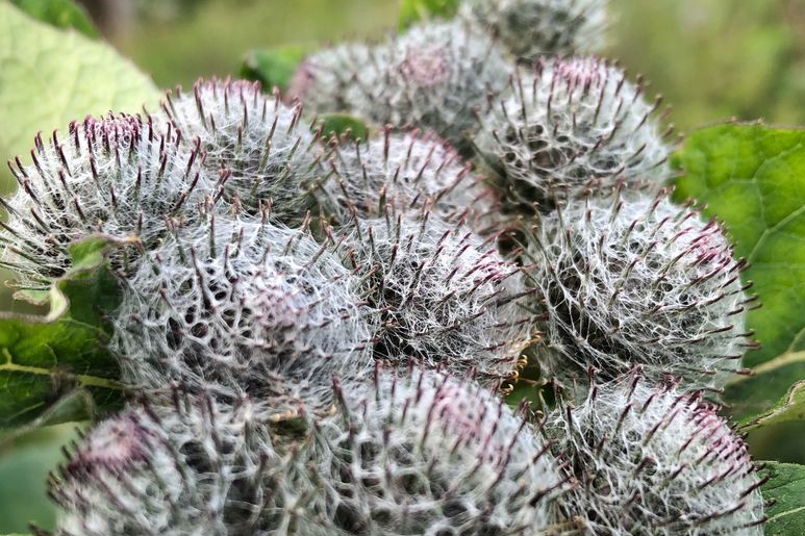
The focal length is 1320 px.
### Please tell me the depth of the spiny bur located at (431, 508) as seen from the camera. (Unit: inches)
4.6

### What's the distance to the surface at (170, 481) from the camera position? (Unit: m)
0.113

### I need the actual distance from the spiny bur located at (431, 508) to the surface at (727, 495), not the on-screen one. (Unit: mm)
30

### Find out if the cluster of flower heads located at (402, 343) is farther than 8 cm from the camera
Yep.

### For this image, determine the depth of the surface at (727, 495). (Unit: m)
0.125

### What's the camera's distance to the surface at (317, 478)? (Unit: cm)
11.9

